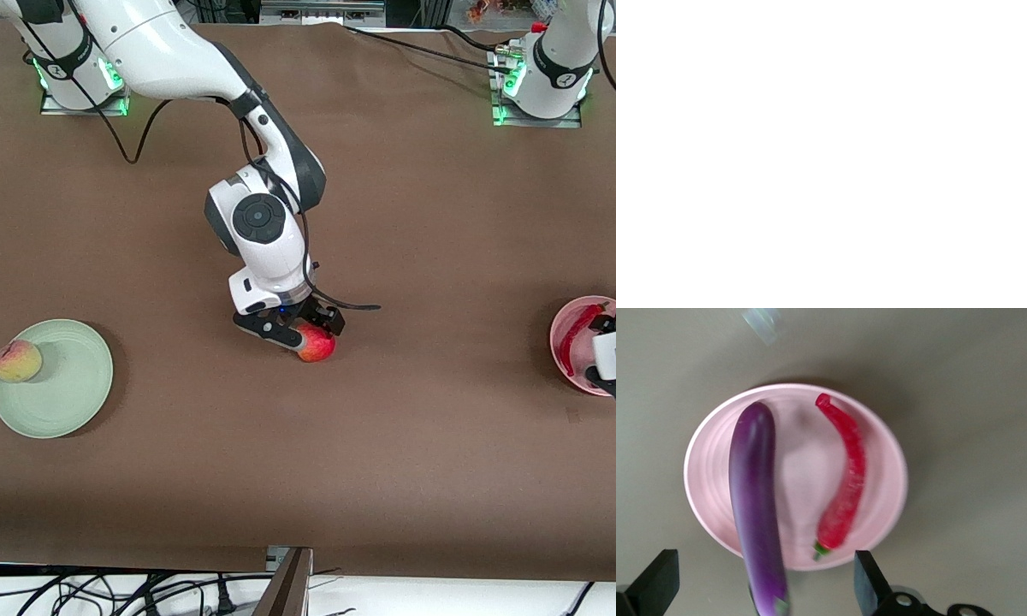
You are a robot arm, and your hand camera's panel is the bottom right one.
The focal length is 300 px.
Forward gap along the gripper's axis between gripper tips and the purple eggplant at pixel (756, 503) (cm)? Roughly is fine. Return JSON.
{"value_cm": 9}
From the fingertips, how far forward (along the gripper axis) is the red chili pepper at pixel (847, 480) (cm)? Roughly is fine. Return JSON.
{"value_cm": 10}
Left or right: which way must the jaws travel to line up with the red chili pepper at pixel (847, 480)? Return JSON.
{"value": "right"}
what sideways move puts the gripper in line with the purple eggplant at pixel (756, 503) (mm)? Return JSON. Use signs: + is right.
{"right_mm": -15}
